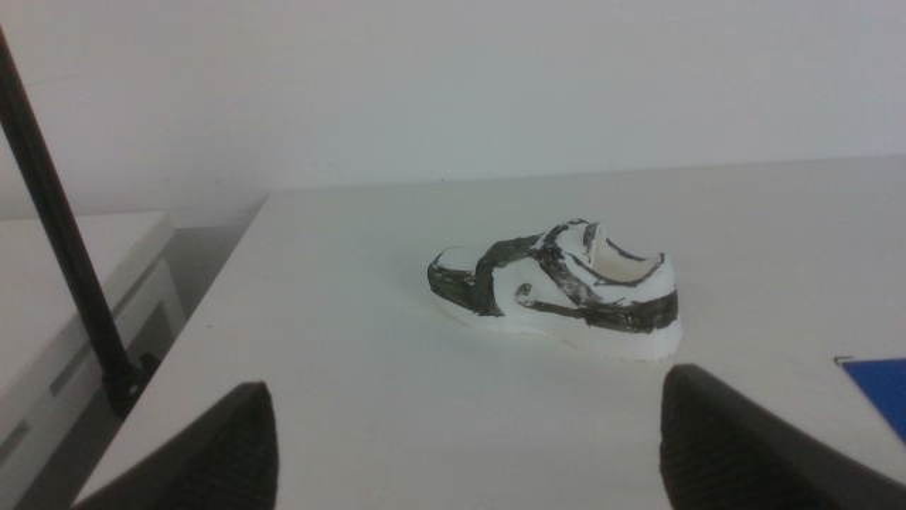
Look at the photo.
Forward gap along the gripper's pointing direction between gripper tips and the thin black pole at [64, 242]?
a. 68.0 centimeters
b. 17.7 centimeters
c. 43.4 centimeters
d. 27.7 centimeters
Answer: d.
What left-right shift would put the TCP in line with the shoe at [558, 284]?
a. right 5.9 centimeters
b. left 5.9 centimeters
Answer: a.
I'm aiming for the thin black pole at [64, 242]: left or right from here?
a. right
b. left
Answer: b.
How far in the gripper's pointing direction does the shoe at [558, 284] lie beyond the fingertips?
a. 8.4 centimeters
b. 24.9 centimeters
c. 14.5 centimeters
Answer: b.
